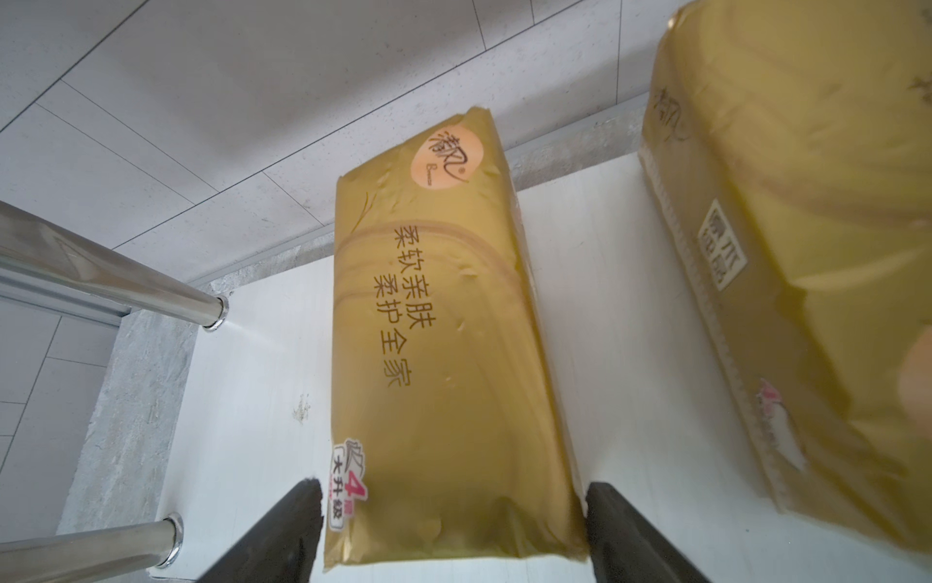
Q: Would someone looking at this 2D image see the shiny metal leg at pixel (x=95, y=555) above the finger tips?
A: nope
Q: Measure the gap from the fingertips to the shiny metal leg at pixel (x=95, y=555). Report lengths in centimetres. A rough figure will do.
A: about 25 centimetres
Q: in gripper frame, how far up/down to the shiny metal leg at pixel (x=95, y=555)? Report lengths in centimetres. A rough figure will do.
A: 12 centimetres down
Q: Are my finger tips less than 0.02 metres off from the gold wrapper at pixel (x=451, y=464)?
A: yep
